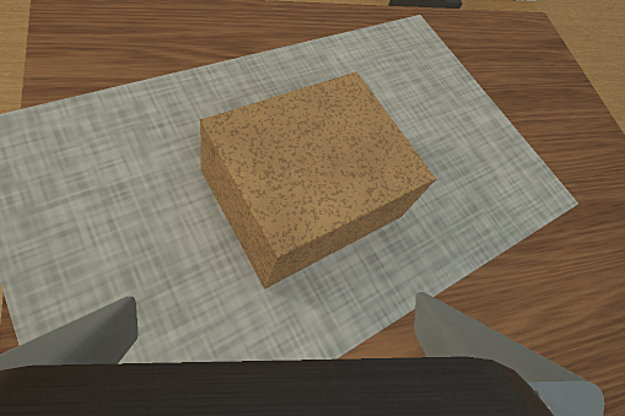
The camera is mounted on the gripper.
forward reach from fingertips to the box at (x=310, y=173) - 25.5 cm
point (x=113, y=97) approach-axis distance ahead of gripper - 37.2 cm
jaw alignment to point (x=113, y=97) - left: 20.8 cm / up: 7.6 cm
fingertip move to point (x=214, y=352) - left: 7.5 cm / down: 14.8 cm / forward: 22.7 cm
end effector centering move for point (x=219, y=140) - left: 6.9 cm / up: 3.6 cm
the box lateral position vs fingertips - right: 1.0 cm
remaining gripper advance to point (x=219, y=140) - 25.7 cm
